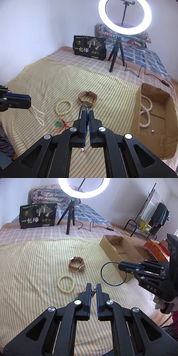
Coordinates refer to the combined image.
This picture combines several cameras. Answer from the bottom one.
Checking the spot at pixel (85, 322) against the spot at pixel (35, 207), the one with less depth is the spot at pixel (85, 322).
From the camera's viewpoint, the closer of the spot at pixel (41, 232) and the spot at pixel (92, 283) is the spot at pixel (92, 283).
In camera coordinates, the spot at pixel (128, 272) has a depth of 6.9 inches.
